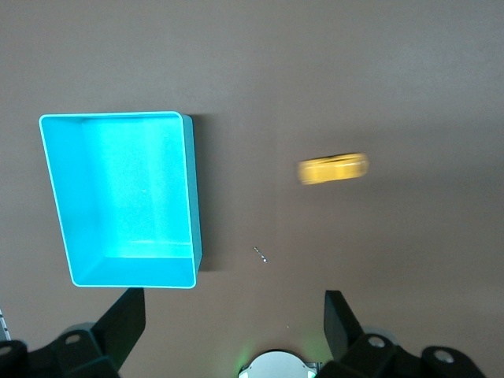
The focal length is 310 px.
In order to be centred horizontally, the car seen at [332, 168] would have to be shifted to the left.
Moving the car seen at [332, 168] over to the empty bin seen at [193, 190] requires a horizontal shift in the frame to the left.
